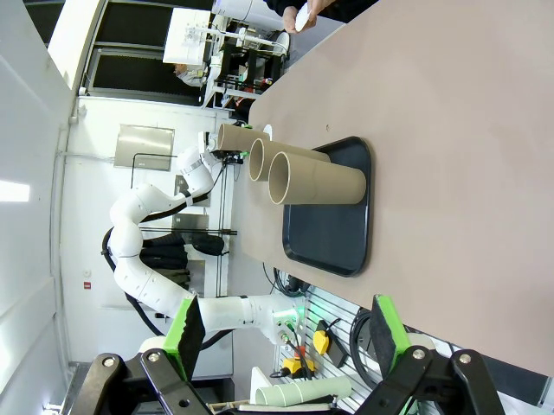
Input: At what distance from the camera does the point at column 55, row 301 appear, in metres?
Output: Roughly 3.37 m.
Input: Tell me if the point at column 40, row 152 is beyond 6 m from the camera.
Output: No.
Input: What depth would a depth sensor at the camera report for the point at column 293, row 301, in metres?
Output: Roughly 1.04 m.
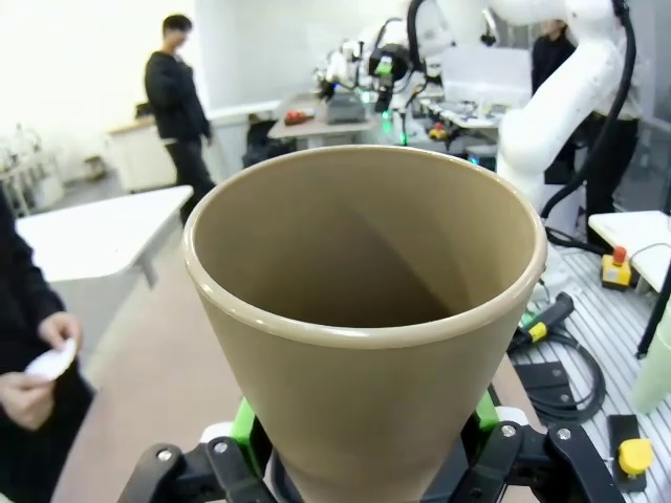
Input: At what distance from the camera does the point at column 484, row 487 appear, in metres?
Output: Roughly 0.07 m.
Input: Tell me if the point at column 123, row 403 is beyond 0.7 m from the camera.
Output: No.
Input: What depth would a depth sensor at the camera report for the point at column 146, row 115, in metres?
Output: Roughly 3.83 m.
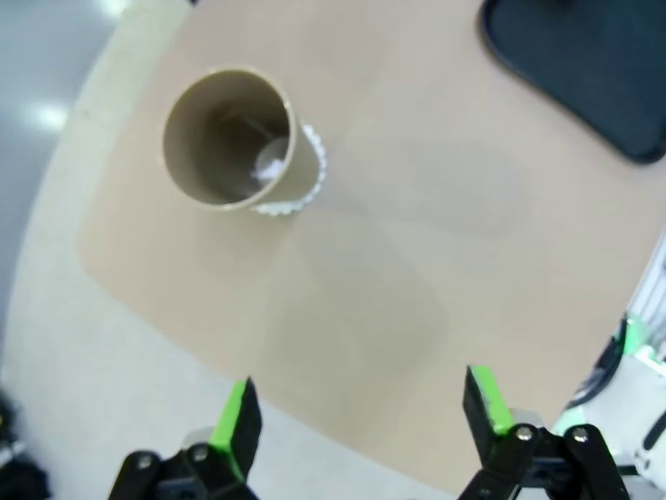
Input: At what distance from the camera does the point at column 208, row 332 appear, in metres?
Output: Roughly 0.39 m.
Input: Tell me if the point at column 84, row 297 is beyond 2 m from the camera.
Output: No.
Input: What depth would a depth sensor at the camera report for the point at column 378, row 128, in metres?
Output: Roughly 0.35 m.
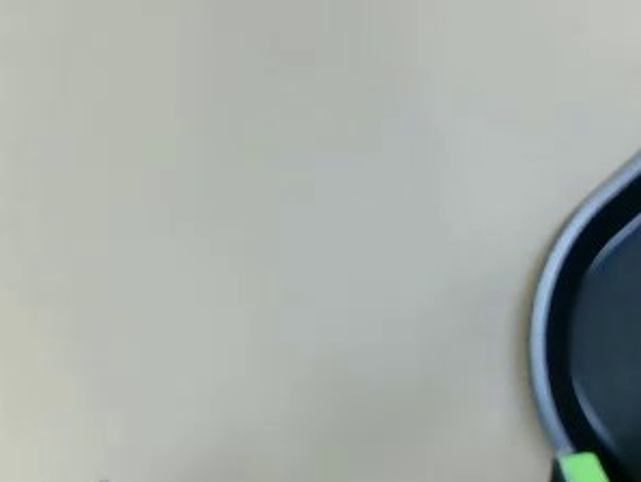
Input: At what distance from the camera does the point at column 351, row 1 appear, in metres?
Output: Roughly 0.26 m.
Input: Tell me if the point at column 611, row 317 is beyond 0.12 m from the camera.
Output: Yes.
Input: What depth would a depth sensor at the camera report for the point at column 276, row 54, in metres?
Output: Roughly 0.26 m.
